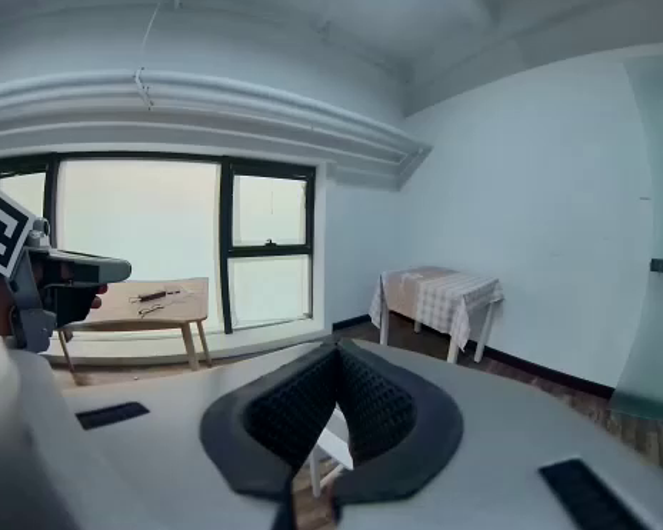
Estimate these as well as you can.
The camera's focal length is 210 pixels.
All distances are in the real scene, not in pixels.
| Euclidean pixel (259, 66)–pixel (203, 210) | 1.4 metres. |
| direct distance pixel (282, 152)–pixel (437, 326) | 1.9 metres. |
| estimated depth of pixel (259, 66) | 1.3 metres. |
| pixel (203, 253) to pixel (392, 120) dist | 2.5 metres. |
